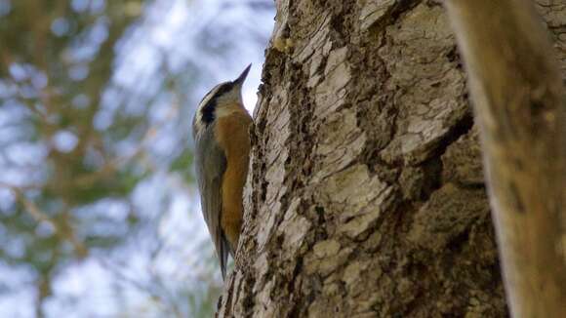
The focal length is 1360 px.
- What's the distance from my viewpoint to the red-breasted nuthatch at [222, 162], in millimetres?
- 645 millimetres
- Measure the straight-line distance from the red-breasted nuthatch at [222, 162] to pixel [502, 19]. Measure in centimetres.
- 31.6 centimetres
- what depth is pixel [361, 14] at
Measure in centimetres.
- 46.0 centimetres
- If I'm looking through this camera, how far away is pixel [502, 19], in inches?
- 13.5 inches
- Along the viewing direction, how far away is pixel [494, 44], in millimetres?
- 343 millimetres
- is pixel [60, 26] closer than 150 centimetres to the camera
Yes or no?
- yes
